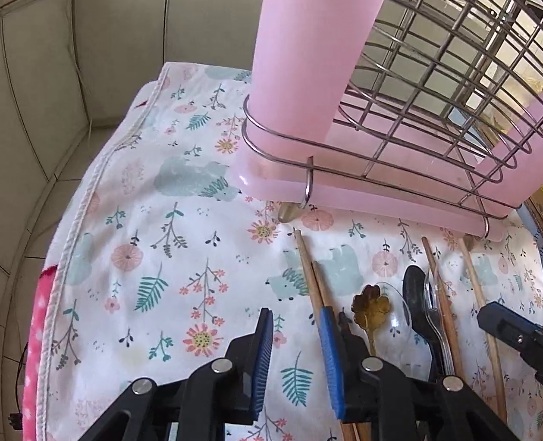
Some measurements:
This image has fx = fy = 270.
I'd like the distance from the camera to pixel (316,378). Answer: About 5.2 inches from the camera.
At what distance from the camera does the black spoon appear? (Use 'skip' if it's out of view.) Answer: 6.5 inches.
I'd like the distance from the camera to pixel (72,216). Answer: It's about 6.1 inches away.
Give the pixel coordinates of the gold flower spoon. (Use 'skip' if it's out of view.) Answer: (370,304)
